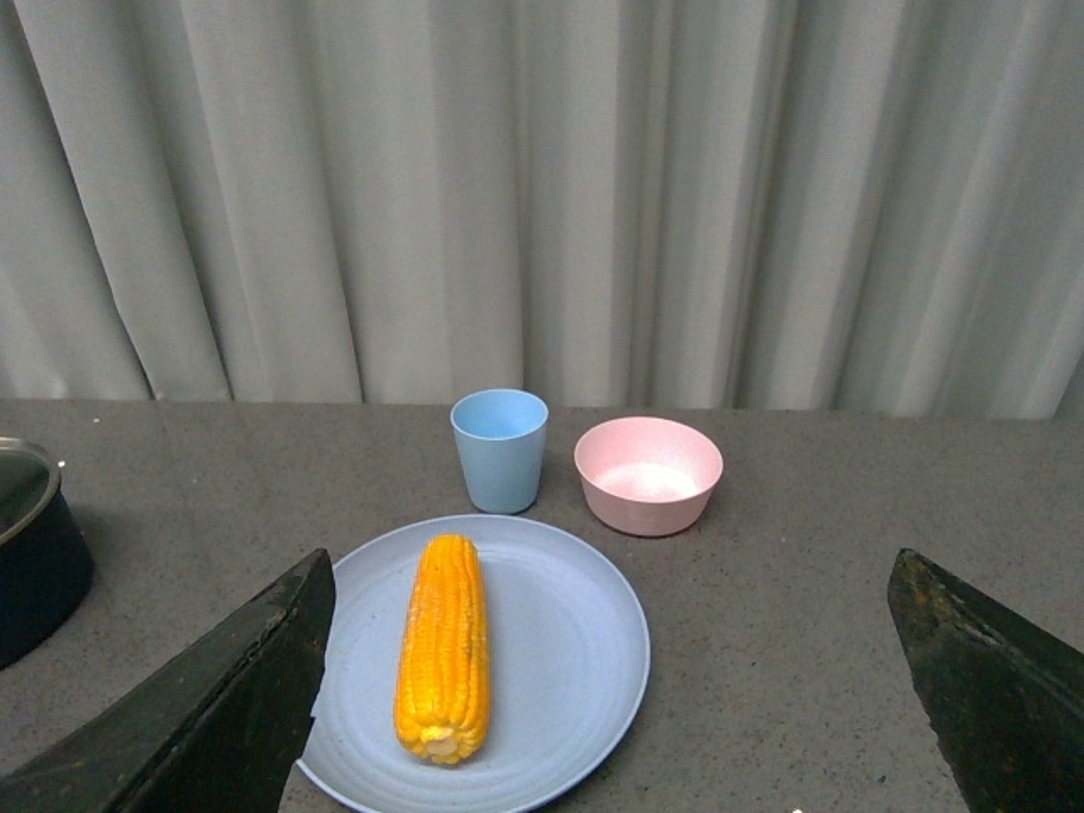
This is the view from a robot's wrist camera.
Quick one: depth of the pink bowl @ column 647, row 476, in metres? Seen from the camera, the pink bowl @ column 647, row 476 lies at a depth of 0.590 m.
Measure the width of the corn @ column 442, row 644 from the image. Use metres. The corn @ column 442, row 644 has a width of 0.049 m.
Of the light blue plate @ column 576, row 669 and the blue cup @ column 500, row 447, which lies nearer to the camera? Of the light blue plate @ column 576, row 669 and the blue cup @ column 500, row 447, the camera is closer to the light blue plate.
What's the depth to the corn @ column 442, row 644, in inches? The corn @ column 442, row 644 appears at a camera distance of 14.8 in.
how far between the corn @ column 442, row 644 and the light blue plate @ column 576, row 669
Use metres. The straight-line distance between the corn @ column 442, row 644 and the light blue plate @ column 576, row 669 is 0.090 m.
